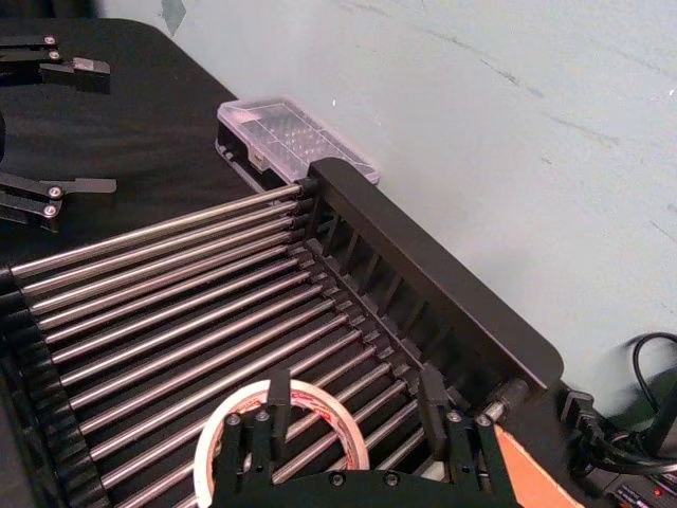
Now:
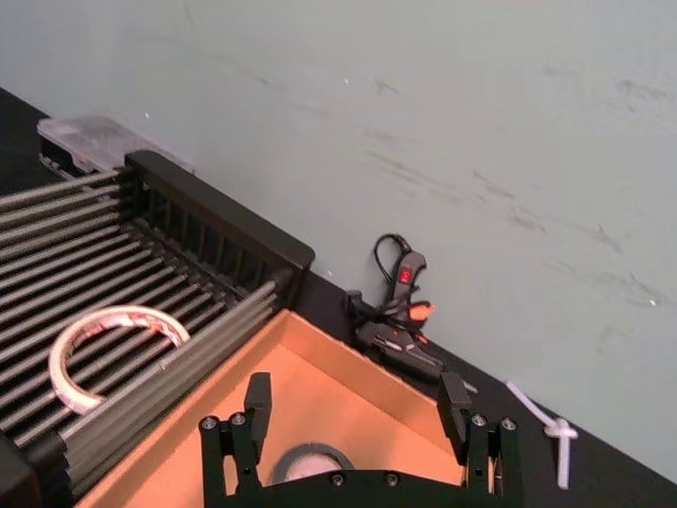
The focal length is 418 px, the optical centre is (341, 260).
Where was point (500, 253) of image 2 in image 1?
out of view
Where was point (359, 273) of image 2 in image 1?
[591, 365]
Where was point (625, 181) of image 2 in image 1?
out of view
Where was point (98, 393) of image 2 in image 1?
hidden
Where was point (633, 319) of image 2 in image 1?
out of view
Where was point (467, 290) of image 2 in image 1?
out of view
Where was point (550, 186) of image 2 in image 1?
out of view
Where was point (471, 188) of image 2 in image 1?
out of view
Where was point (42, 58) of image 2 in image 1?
[232, 27]
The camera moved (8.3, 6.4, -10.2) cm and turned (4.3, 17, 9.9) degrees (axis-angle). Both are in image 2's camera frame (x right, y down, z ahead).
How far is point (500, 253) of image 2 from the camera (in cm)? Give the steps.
Same point in image 1: out of view, so can't triangulate
Estimated depth ≈ 37.2 cm
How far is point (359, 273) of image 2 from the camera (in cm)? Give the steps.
Same point in image 1: (591, 365)
Lens distortion: small
Corrected for the turn = (591, 365) rotated by (-4.3, -17, -9.9) degrees = (462, 354)
Disparity in x = 462 - 359 = 103 px
Pixels from centre = 462 - 341 = 121 px
Depth = (focal length × move right - pixels from centre × move ahead) / disparity = (418 × 8.3 - 121 × (-10.2)) / 103 = (3469.4 - (-1234.2)) / 103 = 4703.6 / 103 = 45.7 cm
